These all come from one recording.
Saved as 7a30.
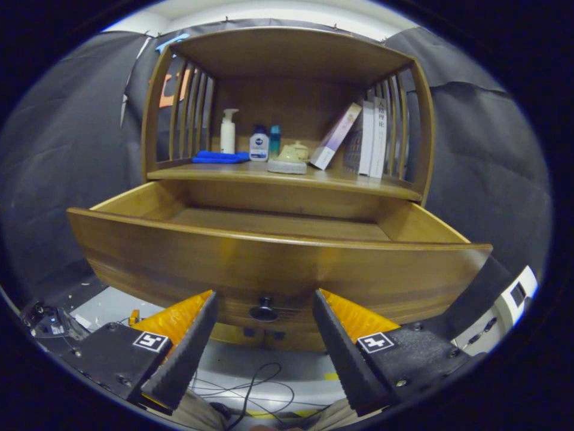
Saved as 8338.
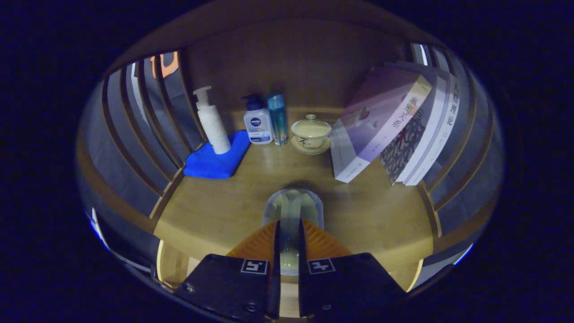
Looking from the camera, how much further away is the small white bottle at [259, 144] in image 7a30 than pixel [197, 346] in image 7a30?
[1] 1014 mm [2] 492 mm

[2]

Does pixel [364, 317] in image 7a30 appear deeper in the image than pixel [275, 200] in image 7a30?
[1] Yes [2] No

[2]

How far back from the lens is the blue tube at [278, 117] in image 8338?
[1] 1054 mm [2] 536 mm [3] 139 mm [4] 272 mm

[4]

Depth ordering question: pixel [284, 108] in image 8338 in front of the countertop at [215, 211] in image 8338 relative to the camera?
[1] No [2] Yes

[1]

